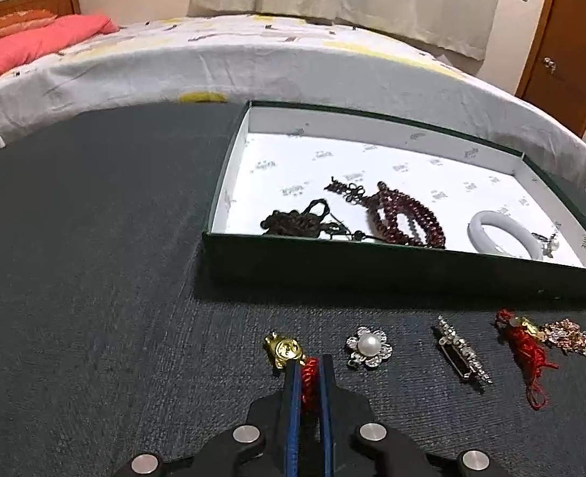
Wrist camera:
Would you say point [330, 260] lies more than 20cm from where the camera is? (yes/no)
no
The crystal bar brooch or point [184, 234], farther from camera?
Of the crystal bar brooch and point [184, 234], the one with the larger depth is point [184, 234].
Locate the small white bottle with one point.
I can't find the small white bottle in this picture.
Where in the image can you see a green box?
[414, 274]
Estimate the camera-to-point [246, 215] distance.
Along the camera's viewing axis, point [246, 215] is 21.1cm out.
